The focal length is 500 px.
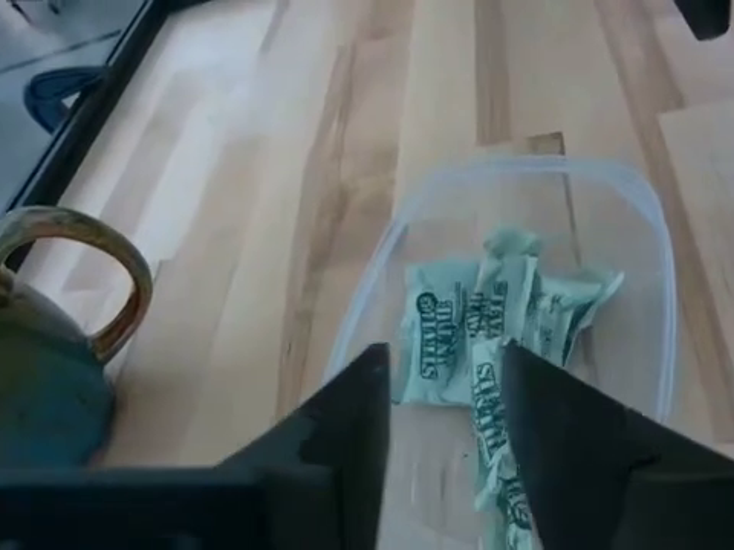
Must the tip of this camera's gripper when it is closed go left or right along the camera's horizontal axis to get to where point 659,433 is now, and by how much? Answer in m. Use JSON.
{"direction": "right", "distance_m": 0.022}

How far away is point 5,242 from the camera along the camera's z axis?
0.596 feet

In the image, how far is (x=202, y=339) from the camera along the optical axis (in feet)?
0.84

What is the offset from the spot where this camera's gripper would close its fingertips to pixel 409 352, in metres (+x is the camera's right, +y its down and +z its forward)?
(-0.002, 0.008, 0.074)

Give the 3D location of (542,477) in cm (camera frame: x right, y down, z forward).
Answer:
(2.9, 3.4, 8.0)

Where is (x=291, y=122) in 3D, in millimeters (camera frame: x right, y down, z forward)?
(-49, -101, 333)

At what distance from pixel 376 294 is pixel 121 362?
0.471ft

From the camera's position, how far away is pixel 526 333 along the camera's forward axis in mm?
166

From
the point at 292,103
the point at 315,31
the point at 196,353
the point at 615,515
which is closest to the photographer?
the point at 615,515

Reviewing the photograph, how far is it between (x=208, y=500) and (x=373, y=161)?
26.0 centimetres

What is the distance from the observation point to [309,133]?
0.32 metres

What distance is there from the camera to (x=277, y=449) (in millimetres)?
62

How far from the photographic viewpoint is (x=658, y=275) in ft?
0.61

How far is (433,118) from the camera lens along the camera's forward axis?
284 millimetres

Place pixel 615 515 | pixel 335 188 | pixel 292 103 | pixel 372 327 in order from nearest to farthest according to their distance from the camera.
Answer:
pixel 615 515 → pixel 372 327 → pixel 335 188 → pixel 292 103

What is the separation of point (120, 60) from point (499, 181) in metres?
0.39

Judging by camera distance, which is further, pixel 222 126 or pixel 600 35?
pixel 222 126

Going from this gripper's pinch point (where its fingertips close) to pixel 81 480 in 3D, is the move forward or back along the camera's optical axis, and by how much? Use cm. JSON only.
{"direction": "back", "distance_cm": 7.2}

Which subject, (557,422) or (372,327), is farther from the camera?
(372,327)

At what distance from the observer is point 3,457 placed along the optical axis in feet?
0.63

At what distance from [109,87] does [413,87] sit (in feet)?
0.94

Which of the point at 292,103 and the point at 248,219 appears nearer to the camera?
the point at 248,219

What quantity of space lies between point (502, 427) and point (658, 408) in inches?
2.29

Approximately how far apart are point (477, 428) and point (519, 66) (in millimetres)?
218

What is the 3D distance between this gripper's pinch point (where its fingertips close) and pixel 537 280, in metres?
0.09

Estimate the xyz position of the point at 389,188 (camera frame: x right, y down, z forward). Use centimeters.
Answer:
(1.2, -4.6, 26.6)

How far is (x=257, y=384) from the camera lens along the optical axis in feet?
0.75
